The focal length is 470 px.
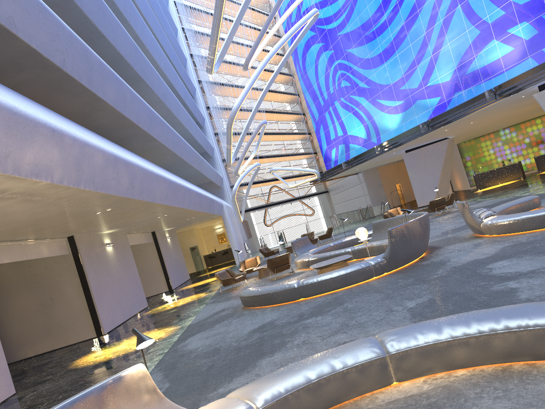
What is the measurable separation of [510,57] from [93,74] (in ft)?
60.1

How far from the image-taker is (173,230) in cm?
3110

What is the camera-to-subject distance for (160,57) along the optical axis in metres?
23.6

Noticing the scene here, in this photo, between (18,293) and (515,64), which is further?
(515,64)

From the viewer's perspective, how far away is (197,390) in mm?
6361

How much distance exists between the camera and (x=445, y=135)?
98.8 feet

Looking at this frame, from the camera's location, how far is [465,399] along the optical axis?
3.89m

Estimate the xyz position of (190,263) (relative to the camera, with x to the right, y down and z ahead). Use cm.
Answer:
(-672, 356, 3882)

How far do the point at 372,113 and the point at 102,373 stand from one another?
27170 millimetres

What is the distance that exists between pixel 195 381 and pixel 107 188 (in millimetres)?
4706

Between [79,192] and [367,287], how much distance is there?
19.7 ft

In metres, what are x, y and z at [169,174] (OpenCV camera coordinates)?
(-3.69, -1.65, 16.88)

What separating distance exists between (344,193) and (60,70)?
44.5 metres

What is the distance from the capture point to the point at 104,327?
51.1 ft

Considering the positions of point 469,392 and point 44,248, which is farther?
point 44,248

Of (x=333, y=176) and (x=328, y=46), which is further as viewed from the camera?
(x=333, y=176)

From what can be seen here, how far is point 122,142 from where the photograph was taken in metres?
18.9

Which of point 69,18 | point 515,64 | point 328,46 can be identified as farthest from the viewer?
point 328,46

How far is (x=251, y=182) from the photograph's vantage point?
35349mm

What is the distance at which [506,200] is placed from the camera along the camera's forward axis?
19.4 m

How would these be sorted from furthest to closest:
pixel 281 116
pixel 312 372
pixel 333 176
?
pixel 281 116 > pixel 333 176 > pixel 312 372

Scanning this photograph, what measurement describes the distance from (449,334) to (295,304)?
624 centimetres

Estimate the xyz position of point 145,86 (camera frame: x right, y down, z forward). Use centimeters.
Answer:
(-549, -582, 2041)
